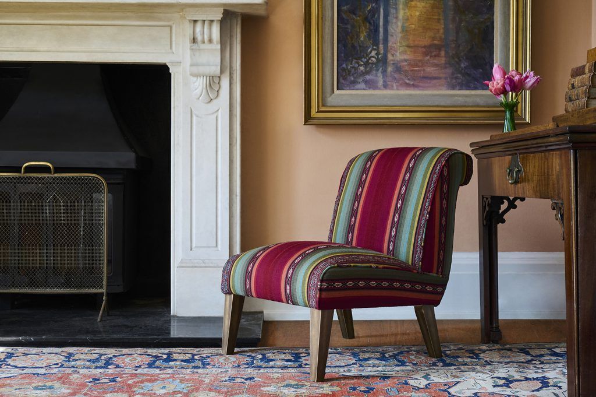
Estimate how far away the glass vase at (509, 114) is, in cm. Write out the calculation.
Opposite edges: (506, 100), (509, 132)
Physical size ≈ 13.5 cm
Apparent size = sqrt((509 - 506)^2 + (132 - 100)^2) = 32 px
Focal length ≈ 580 px
Depth = focal length * physical size / apparent size = 580 * 13.5 / 32 = 244.7 cm
